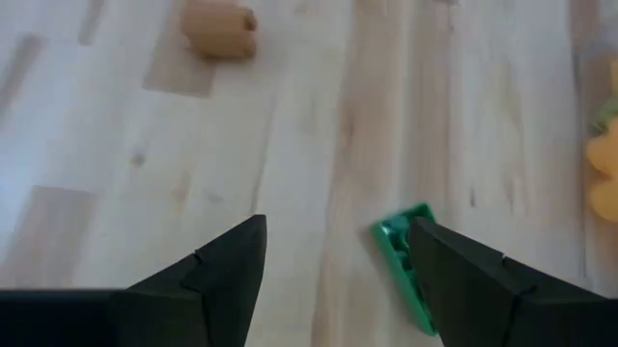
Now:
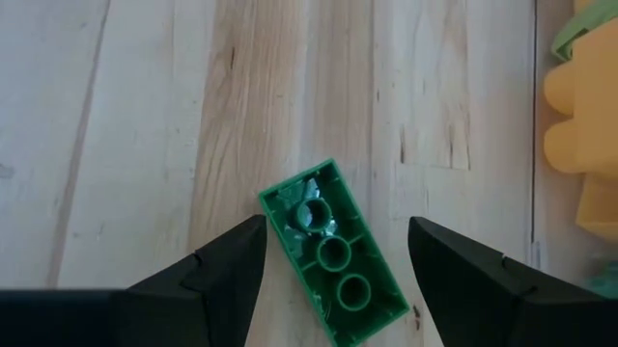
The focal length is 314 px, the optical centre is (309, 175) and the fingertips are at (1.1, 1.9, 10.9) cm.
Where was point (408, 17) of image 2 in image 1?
[474, 98]
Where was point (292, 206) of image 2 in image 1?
[395, 233]
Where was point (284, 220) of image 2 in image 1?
[389, 242]
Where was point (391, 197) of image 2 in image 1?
[464, 231]
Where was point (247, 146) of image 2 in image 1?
[361, 192]
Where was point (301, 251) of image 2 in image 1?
[400, 263]
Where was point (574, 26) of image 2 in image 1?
[610, 106]
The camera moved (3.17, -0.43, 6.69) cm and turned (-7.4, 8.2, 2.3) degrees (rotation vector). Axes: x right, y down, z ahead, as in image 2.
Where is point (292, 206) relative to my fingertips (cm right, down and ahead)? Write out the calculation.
Same point in image 1: (395, 233)
Lens distortion: small
Corrected for the turn = (395, 233) rotated by (7.4, -8.2, -2.3) degrees = (349, 188)
Shift in x = 349 - 292 = 57 px
Pixels from centre = 349 - 309 = 40 px
Depth = (focal length * move right - pixels from centre * move ahead) / shift = (314 * 3.17 - 40 * 6.69) / 57 = (995.38 - 267.6) / 57 = 727.78 / 57 = 12.8 cm
Right of the camera = (x - centre x) * depth / focal length = (292 - 309) * 12.8 / 314 = -0.7 cm
Down from the camera = (y - centre y) * depth / focal length = (206 - 175) * 12.8 / 314 = 1.3 cm
Offset = (right, down, depth) - fingertips = (-0.7, 1.3, 12.8) - (1.1, 1.9, 10.9) = (-1.8, -0.6, 1.9) cm
Between the fingers? no
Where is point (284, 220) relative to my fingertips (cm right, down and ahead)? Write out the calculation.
Same point in image 1: (389, 242)
Lens distortion: small
Corrected for the turn = (389, 242) rotated by (7.4, -8.2, -2.3) degrees = (343, 197)
Shift in x = 343 - 284 = 59 px
Pixels from centre = 343 - 309 = 34 px
Depth = (focal length * move right - pixels from centre * move ahead) / shift = (314 * 3.17 - 34 * 6.69) / 59 = (995.38 - 227.46) / 59 = 767.92 / 59 = 13.0 cm
Right of the camera = (x - centre x) * depth / focal length = (284 - 309) * 13.0 / 314 = -1.0 cm
Down from the camera = (y - centre y) * depth / focal length = (220 - 175) * 13.0 / 314 = 1.9 cm
Offset = (right, down, depth) - fingertips = (-1.0, 1.9, 13.0) - (1.1, 1.9, 10.9) = (-2.1, 0.0, 2.1) cm
Between the fingers? no
